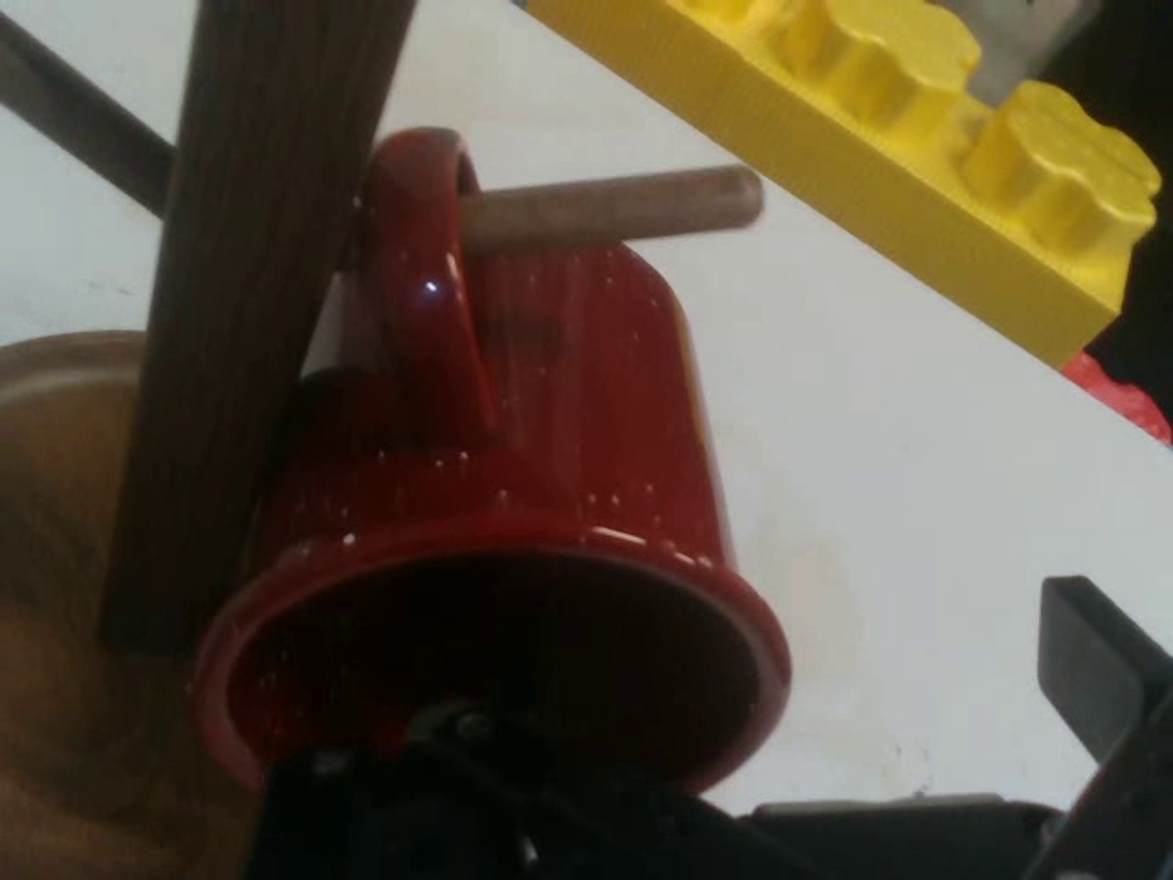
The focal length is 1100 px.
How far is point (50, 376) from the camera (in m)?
0.262
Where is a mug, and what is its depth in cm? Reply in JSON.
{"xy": [490, 527], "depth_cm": 15.5}
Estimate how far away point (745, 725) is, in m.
0.193
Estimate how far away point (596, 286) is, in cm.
20.4
